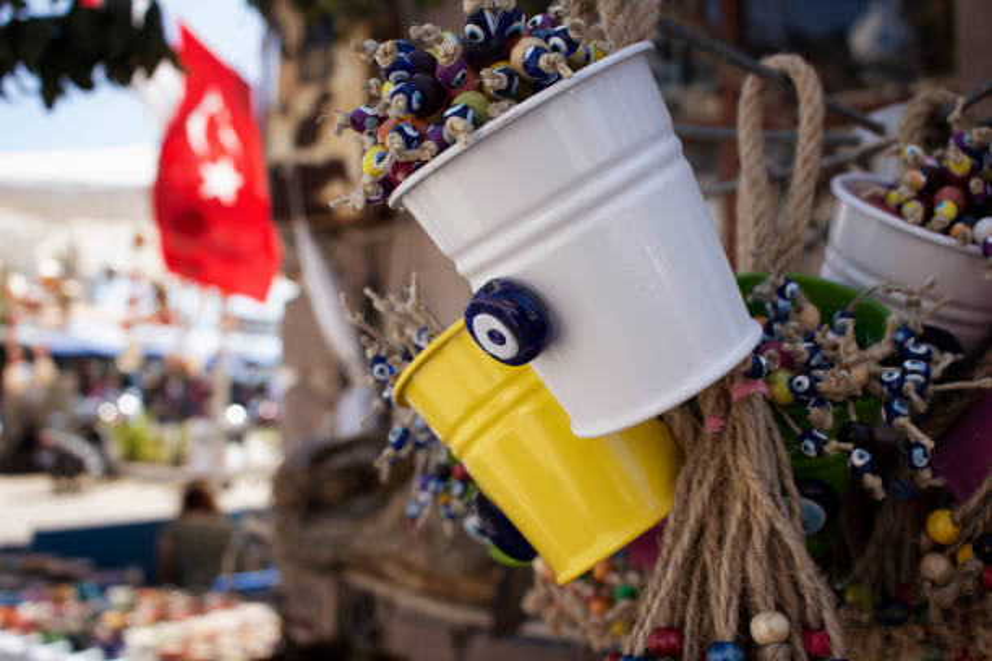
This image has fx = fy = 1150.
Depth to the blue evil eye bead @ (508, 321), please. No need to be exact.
Approx. 35 centimetres
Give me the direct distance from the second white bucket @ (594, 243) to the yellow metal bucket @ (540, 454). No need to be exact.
Approx. 9 centimetres
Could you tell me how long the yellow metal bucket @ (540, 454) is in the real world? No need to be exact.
Approx. 10 centimetres
